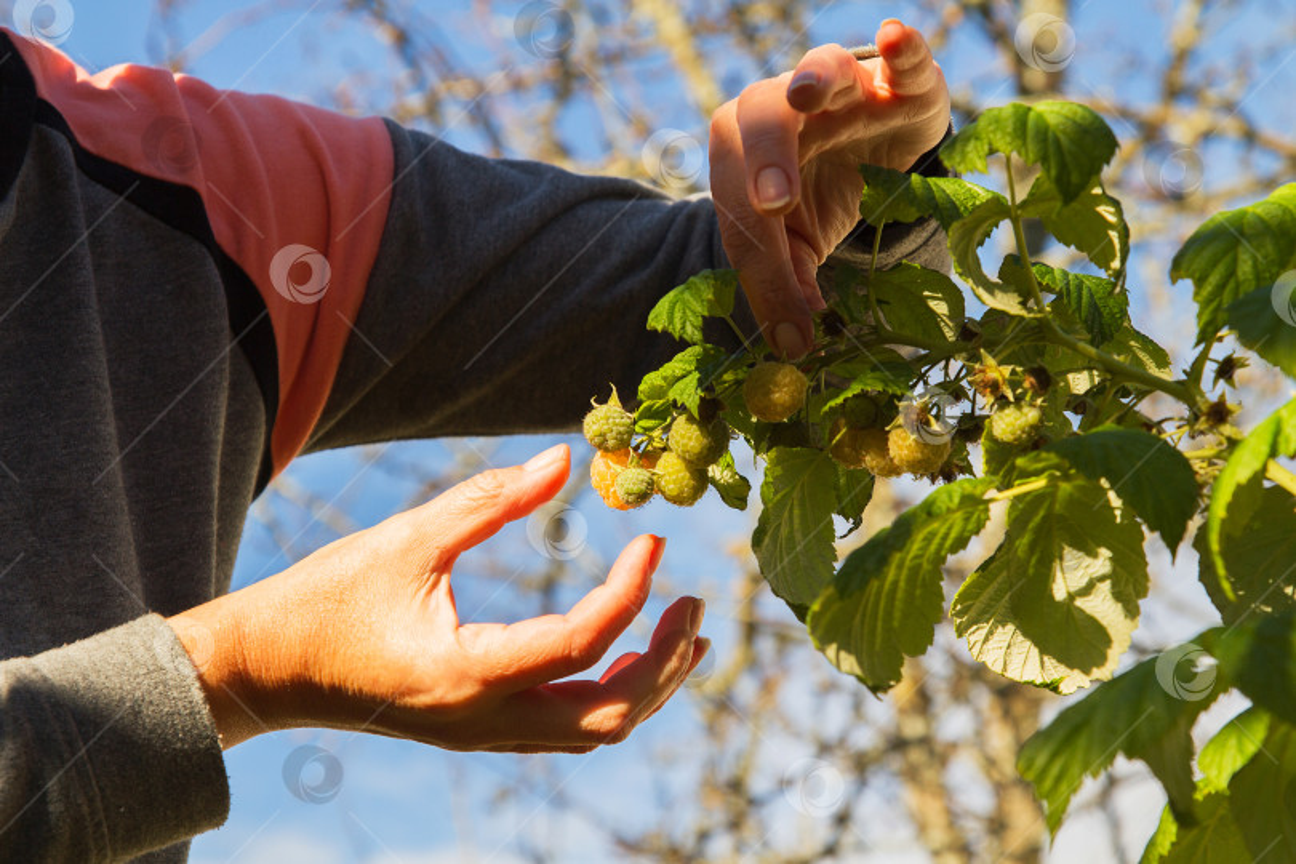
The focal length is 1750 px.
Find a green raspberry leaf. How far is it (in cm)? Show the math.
Location: (1056, 586)
Opposite edges: (1028, 682), (1088, 480)
Apparent size = sqrt((1088 - 1028)**2 + (682 - 480)**2) = 211 px
Actual size ~ 6.3 cm
Distance = focal length * actual size / apparent size = 1750 * 6.3 / 211 = 52.3 cm
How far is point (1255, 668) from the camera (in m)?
0.428
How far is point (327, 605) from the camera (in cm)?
64.9
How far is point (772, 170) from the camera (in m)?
0.637
